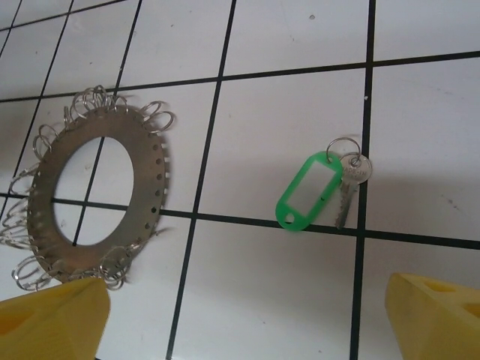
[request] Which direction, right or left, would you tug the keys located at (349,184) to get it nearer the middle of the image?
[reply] left
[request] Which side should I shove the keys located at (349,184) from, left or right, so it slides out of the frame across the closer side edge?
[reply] left
